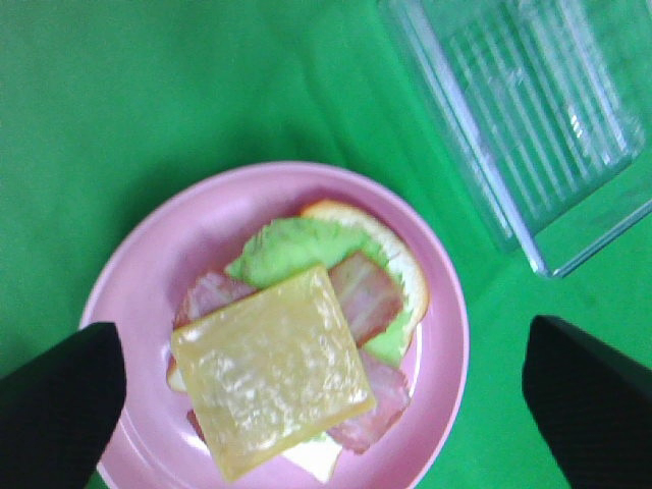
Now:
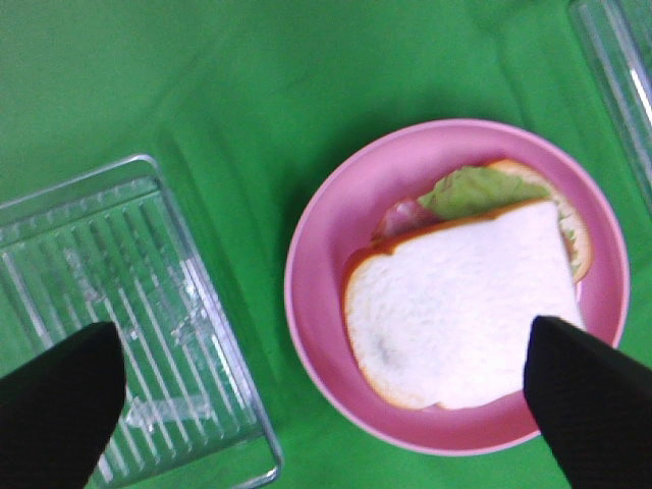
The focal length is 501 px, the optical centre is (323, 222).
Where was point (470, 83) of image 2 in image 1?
[274, 113]
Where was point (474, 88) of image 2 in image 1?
[280, 118]
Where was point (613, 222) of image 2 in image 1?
[446, 253]
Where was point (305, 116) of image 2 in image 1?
[74, 180]
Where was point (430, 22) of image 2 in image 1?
[214, 47]
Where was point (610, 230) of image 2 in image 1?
[444, 261]
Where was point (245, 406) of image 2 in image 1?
out of view
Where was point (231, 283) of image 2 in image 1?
hidden
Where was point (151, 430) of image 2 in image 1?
out of view
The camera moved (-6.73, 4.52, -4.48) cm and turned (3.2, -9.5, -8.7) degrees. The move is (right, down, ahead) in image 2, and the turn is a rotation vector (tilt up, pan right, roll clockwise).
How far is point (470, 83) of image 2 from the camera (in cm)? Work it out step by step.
In image 1: (274, 113)
Lens distortion: small
Without the rotation = (274, 113) rotated by (-3.2, 9.5, 8.7) degrees = (372, 142)
Parallax in x = 372 - 470 = -98 px
Pixels from centre = 372 - 323 = 49 px
Depth = (focal length · move right - pixels from centre · move ahead) / parallax = (501 · (-6.73) - 49 · (-4.48)) / (-98) = (-3371.73 - (-219.52)) / (-98) = -3152.21 / (-98) = 32.2 cm
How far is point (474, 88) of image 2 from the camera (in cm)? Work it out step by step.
In image 1: (280, 118)
Lens distortion: small
Without the rotation = (280, 118) rotated by (-3.2, 9.5, 8.7) degrees = (377, 148)
Parallax in x = 377 - 474 = -97 px
Pixels from centre = 377 - 323 = 54 px
Depth = (focal length · move right - pixels from centre · move ahead) / parallax = (501 · (-6.73) - 54 · (-4.48)) / (-97) = (-3371.73 - (-241.92)) / (-97) = -3129.81 / (-97) = 32.3 cm
